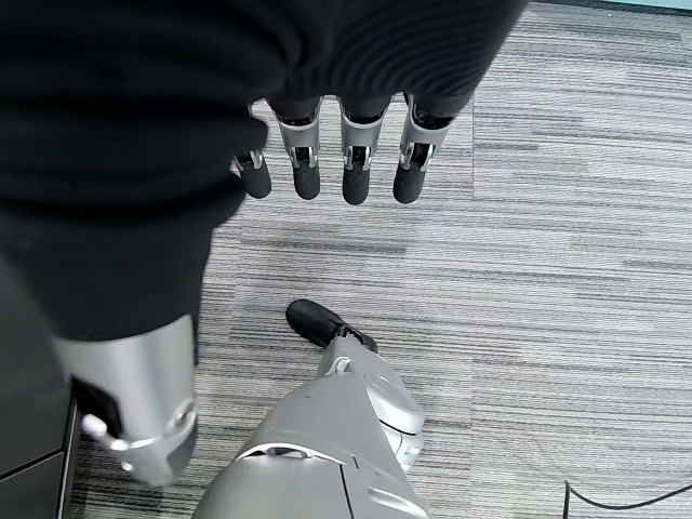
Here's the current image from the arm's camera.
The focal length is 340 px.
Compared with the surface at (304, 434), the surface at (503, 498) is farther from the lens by 15.0 inches.
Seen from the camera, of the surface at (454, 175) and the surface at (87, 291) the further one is the surface at (454, 175).
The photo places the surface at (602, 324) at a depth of 23.8 inches.
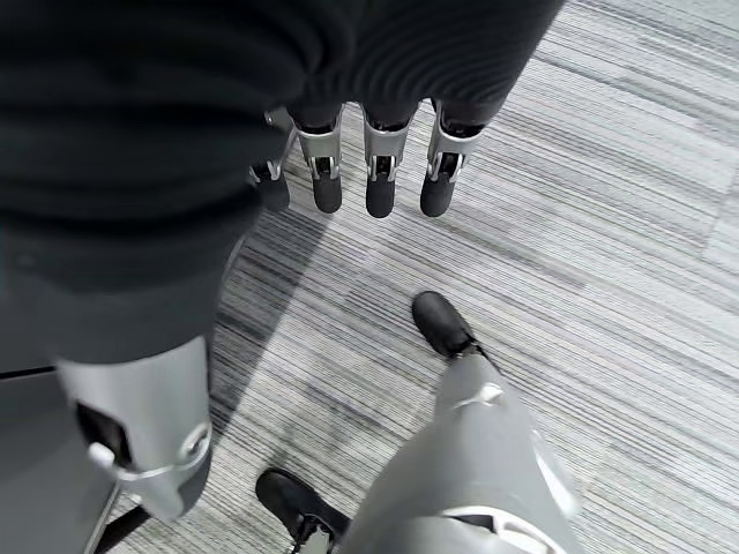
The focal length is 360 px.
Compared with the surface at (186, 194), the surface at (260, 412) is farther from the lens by 21.4 inches.
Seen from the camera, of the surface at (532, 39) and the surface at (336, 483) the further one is the surface at (336, 483).
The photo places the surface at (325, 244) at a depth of 24.3 inches.
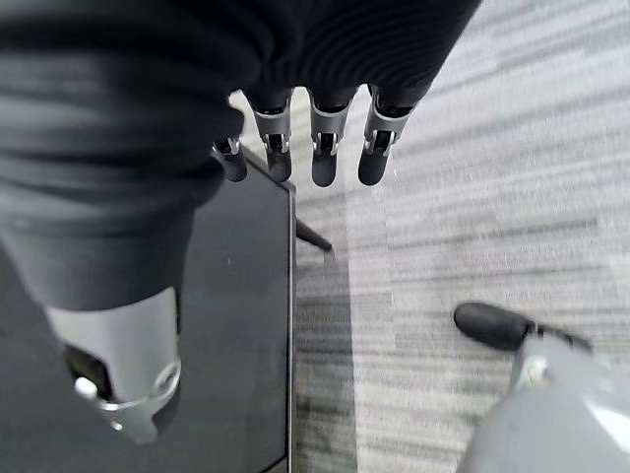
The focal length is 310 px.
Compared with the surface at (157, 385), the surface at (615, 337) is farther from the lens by 13.9 inches.
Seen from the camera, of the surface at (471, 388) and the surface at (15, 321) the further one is the surface at (471, 388).
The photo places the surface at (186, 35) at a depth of 1.9 inches.
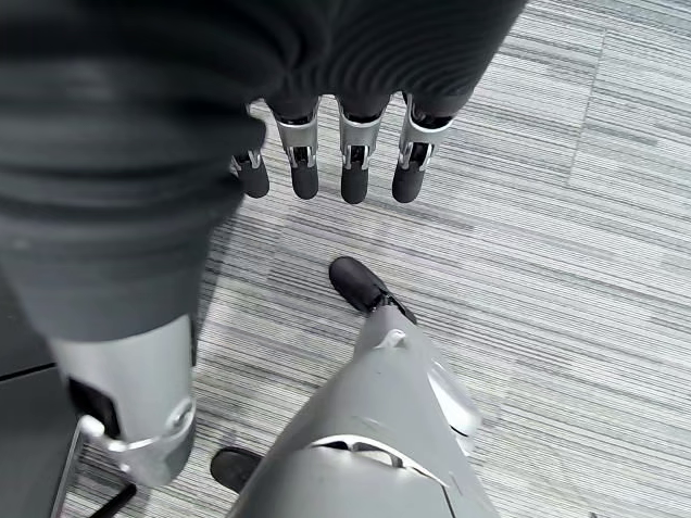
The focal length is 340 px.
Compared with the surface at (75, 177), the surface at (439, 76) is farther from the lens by 1.4 inches.
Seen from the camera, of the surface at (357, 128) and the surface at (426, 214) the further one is the surface at (426, 214).
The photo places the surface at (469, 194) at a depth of 23.5 inches.
